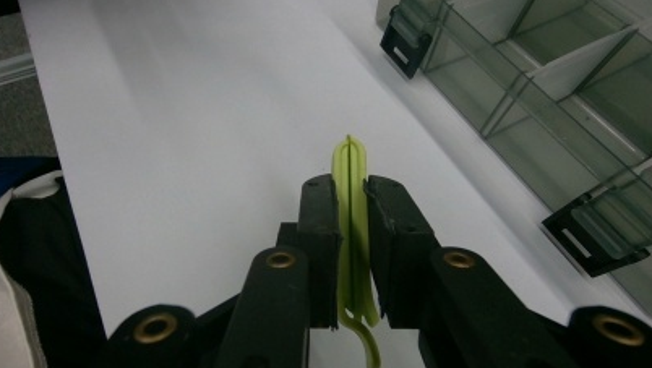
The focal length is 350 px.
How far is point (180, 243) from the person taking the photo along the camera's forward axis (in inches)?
5.55

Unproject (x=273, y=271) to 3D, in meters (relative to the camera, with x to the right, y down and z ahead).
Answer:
(-0.010, 0.016, 0.065)

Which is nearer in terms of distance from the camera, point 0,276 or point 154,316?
point 154,316

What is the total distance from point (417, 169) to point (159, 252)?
115 mm

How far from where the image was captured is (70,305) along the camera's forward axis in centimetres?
19.9

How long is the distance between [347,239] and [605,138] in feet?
0.525

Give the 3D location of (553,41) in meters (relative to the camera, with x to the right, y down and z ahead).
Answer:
(0.119, -0.075, 0.185)

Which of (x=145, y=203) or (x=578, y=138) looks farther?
(x=145, y=203)

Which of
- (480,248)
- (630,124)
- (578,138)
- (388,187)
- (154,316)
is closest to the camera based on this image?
(154,316)

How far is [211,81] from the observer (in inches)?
7.17

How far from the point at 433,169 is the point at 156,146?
0.128 m

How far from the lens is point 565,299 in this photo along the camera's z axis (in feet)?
0.447

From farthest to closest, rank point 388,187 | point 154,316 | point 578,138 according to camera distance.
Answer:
point 578,138 → point 388,187 → point 154,316

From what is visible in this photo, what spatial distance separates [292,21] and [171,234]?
0.140 meters

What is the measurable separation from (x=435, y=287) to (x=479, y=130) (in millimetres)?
126

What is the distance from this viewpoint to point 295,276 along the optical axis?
0.064 m

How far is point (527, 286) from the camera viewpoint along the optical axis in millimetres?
138

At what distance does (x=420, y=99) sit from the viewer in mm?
182

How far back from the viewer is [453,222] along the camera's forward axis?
150 mm

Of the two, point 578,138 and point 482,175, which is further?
point 482,175

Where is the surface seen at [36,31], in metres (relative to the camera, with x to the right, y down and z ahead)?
(-0.164, -0.086, 0.195)

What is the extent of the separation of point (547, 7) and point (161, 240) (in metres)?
0.215

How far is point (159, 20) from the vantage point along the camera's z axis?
0.666 feet
